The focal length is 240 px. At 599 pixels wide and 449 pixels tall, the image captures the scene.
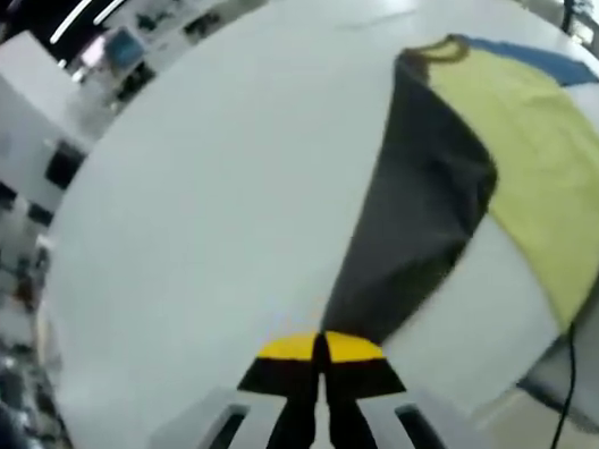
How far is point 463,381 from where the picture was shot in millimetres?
137

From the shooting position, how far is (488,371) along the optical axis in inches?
5.13

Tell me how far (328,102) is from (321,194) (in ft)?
0.47

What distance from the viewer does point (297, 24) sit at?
1.483ft

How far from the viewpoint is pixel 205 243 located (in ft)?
0.92

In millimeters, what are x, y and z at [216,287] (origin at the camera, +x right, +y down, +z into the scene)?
(-94, 69, 253)

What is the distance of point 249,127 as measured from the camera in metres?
0.33

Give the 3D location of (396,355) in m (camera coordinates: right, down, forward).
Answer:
(0.080, 0.110, 0.169)

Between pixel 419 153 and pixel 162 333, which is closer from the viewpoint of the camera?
pixel 419 153

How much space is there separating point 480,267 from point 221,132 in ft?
1.27

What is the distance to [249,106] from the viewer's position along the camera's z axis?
1.165 feet

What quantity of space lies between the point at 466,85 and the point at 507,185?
0.16 meters

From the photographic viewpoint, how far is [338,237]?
22.5cm

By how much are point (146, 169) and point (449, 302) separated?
1.736 feet

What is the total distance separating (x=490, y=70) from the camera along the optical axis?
0.23 metres

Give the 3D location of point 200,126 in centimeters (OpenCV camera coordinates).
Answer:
(-18.1, -17.7, 38.6)

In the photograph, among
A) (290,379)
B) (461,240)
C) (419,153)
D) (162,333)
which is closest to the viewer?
(290,379)

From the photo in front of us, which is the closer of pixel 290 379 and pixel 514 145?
pixel 290 379

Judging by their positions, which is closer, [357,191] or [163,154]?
[357,191]

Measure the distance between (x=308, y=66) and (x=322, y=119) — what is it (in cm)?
15.1

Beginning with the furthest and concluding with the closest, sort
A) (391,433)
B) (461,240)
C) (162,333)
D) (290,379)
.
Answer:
(162,333) → (461,240) → (290,379) → (391,433)

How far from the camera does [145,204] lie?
1.198ft
